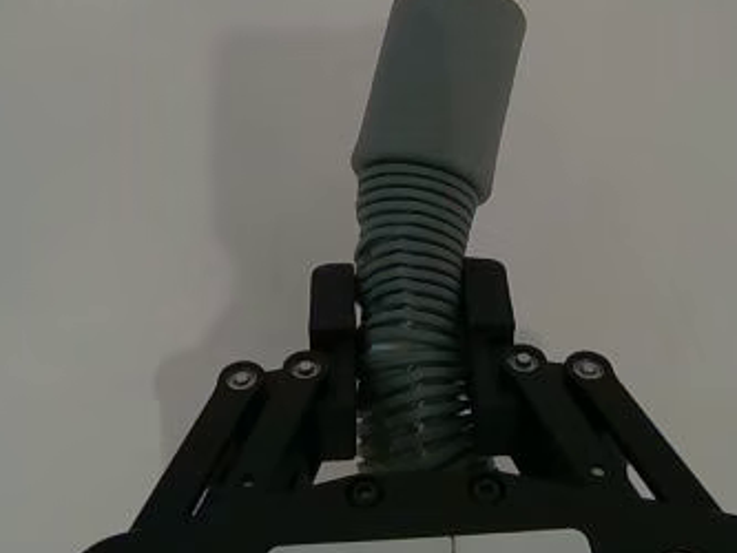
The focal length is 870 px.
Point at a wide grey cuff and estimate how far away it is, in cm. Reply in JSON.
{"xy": [443, 89], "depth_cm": 16.9}
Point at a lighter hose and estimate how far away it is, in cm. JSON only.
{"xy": [414, 374], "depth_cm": 15.6}
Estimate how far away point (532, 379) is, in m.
0.15
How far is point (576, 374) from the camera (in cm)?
14.9
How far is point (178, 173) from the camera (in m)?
0.23
